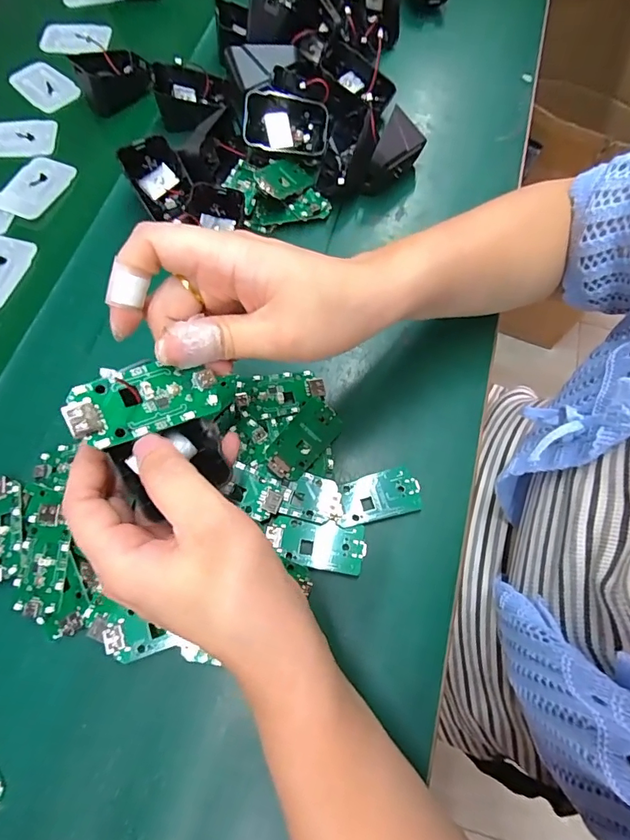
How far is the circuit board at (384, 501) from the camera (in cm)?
29.9
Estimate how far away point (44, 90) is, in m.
0.43
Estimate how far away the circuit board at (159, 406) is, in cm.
20.0
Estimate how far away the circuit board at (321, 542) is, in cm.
28.6
